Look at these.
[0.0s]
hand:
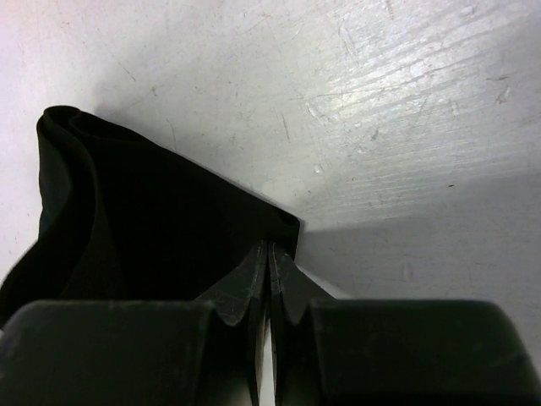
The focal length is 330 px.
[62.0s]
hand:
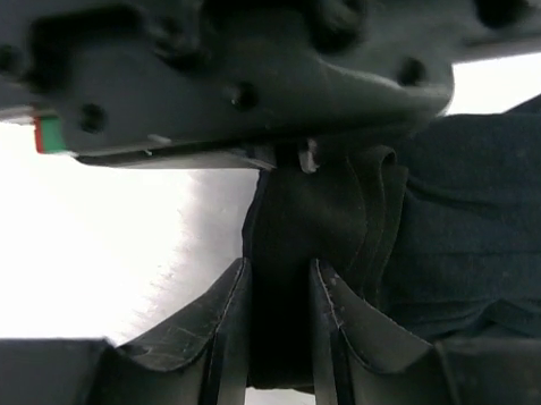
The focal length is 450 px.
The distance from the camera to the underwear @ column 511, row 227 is 161 millimetres.
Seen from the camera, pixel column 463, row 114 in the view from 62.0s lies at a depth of 168 millimetres.
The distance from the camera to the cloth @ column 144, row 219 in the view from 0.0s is 179 millimetres.
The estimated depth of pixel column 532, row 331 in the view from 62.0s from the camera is 160 millimetres.
